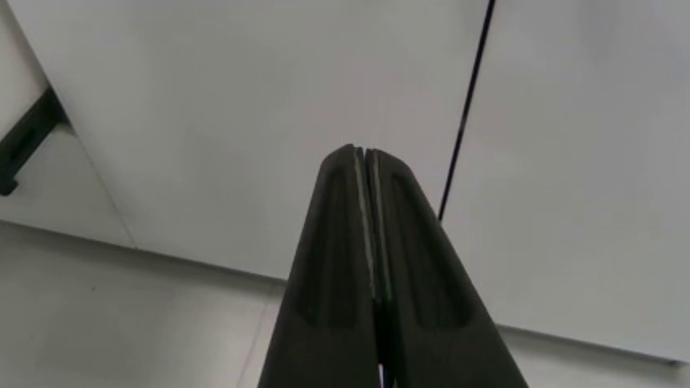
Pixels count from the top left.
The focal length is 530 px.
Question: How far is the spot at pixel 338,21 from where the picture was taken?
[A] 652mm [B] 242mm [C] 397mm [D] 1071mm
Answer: C

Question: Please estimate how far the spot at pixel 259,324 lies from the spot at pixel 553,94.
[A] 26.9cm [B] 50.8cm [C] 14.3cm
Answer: B

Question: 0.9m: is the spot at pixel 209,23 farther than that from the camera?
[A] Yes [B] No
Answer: B

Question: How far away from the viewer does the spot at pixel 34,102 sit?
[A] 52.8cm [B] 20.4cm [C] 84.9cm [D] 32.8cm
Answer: A

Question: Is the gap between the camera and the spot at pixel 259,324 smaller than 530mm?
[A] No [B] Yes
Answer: A

